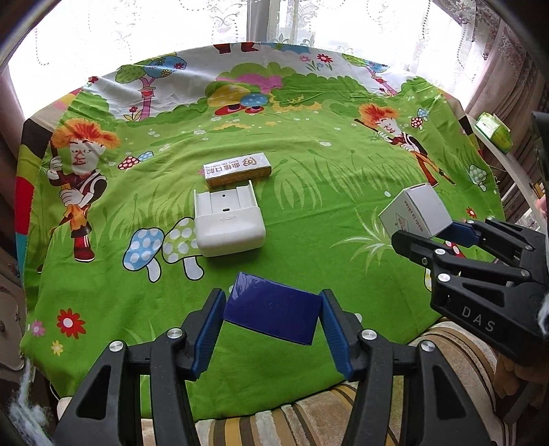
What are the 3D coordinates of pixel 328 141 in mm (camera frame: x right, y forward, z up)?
(94, 310, 155)

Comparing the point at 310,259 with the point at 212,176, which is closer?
the point at 310,259

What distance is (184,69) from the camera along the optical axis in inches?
12.74

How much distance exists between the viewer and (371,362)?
5.6 cm

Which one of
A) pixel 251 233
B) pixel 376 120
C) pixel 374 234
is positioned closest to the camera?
pixel 251 233

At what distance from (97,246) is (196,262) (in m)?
0.12

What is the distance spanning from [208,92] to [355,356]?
1.524 feet

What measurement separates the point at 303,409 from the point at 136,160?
14.66 inches

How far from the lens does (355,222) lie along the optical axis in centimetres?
22.4

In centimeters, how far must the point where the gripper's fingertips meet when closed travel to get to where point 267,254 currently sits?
6.9

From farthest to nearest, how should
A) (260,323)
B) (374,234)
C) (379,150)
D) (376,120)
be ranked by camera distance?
(376,120)
(379,150)
(374,234)
(260,323)

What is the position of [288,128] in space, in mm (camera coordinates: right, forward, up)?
(30, 326, 184)

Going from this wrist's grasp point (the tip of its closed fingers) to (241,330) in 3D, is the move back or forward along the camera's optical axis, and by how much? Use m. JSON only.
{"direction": "forward", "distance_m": 0.027}

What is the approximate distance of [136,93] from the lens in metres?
0.29

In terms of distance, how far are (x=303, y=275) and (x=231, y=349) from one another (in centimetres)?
9.0

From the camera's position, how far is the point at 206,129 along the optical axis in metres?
0.32

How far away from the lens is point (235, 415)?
0.12 meters

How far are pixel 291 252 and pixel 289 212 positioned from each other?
0.05 metres

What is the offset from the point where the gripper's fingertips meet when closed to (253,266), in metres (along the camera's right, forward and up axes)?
(-0.015, 0.059, 0.009)

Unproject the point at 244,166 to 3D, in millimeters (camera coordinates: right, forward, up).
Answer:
(-31, 238, 84)

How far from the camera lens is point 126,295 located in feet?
0.51

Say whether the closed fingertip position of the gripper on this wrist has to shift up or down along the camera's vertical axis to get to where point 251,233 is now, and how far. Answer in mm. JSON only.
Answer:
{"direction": "up", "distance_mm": 38}

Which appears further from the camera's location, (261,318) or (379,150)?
(379,150)

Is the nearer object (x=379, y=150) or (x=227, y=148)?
(x=227, y=148)

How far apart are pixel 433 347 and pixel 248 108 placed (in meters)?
0.44

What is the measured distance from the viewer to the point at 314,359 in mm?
148

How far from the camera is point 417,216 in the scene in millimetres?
120
